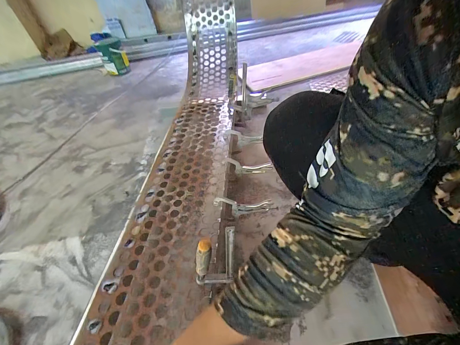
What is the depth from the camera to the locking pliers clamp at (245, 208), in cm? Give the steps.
Edge pixels: (213, 204), (278, 208)
Real span across the line of sight ≈ 17.1 cm
Apparent span = √((278 − 213)² + (208 − 204)²) = 65 px
Focal length ≈ 220 px
Distance from the camera = focal length × real span / apparent span = 220 × 17.1 / 65 = 57.9 cm
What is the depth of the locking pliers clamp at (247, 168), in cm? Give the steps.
Edge pixels: (227, 161), (273, 166)
Real span across the line of sight ≈ 14.6 cm
Apparent span = √((273 − 227)² + (166 − 161)²) = 46 px
Distance from the camera = focal length × real span / apparent span = 220 × 14.6 / 46 = 69.8 cm
